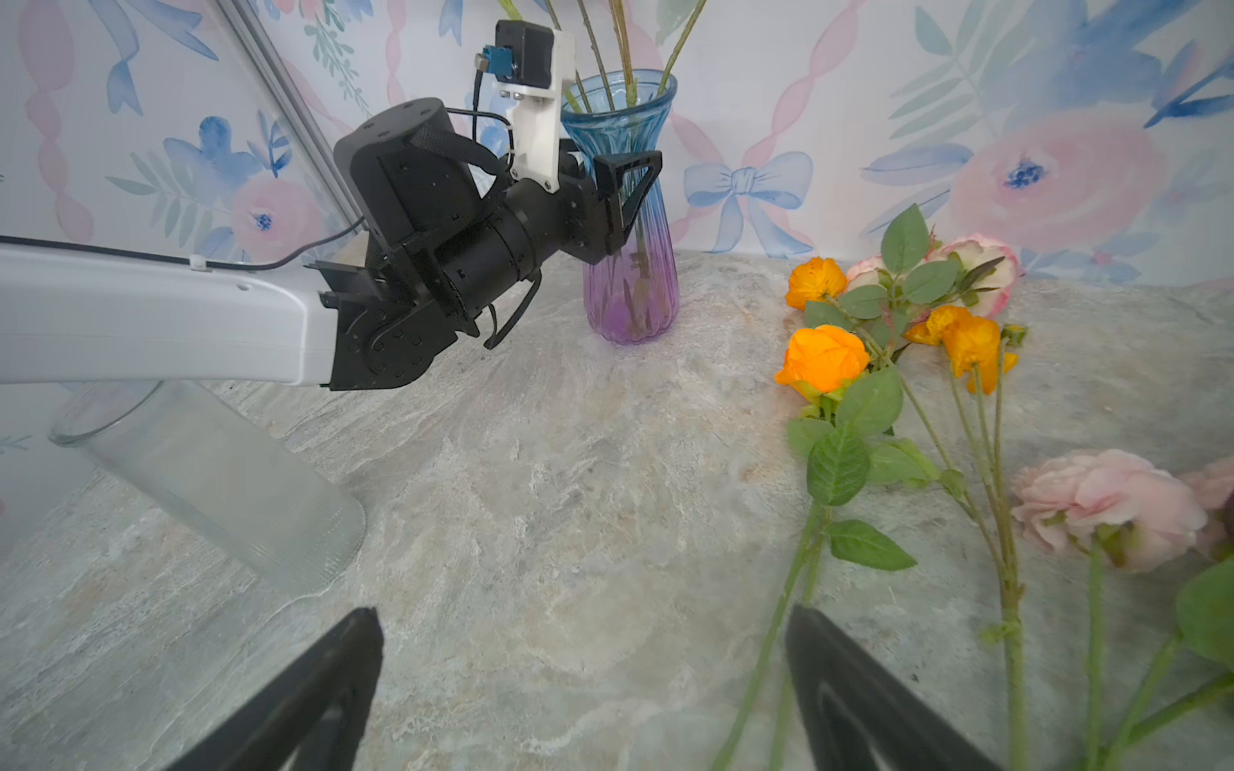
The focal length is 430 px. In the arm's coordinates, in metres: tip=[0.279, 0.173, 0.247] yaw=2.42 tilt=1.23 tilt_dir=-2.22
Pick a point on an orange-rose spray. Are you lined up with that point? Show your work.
Orange-rose spray: pixel (824, 360)
Spot straight below the gripper: (651, 753)
Gap right in the picture ≈ 0.174 m
Gap up in the picture ≈ 0.232 m
Picture right, in the arm's axes = (cos(yaw), sin(yaw)) = (cos(2.42), sin(2.42)) = (-0.751, 0.661)
Picture up, in the arm's axes = (-sin(yaw), cos(yaw)) = (-0.661, -0.751)
Move = gap right × picture right + gap up × picture up = 0.174 × (-0.751, 0.661) + 0.232 × (-0.661, -0.751) = (-0.284, -0.059) m
New position = tip + move = (0.279, 0.173) + (-0.284, -0.059) = (-0.005, 0.114) m
Length of the move = √((-0.284)² + (-0.059)²) = 0.290 m
Lined up (within 0.02 m)? 0.290 ≥ 0.02, so no
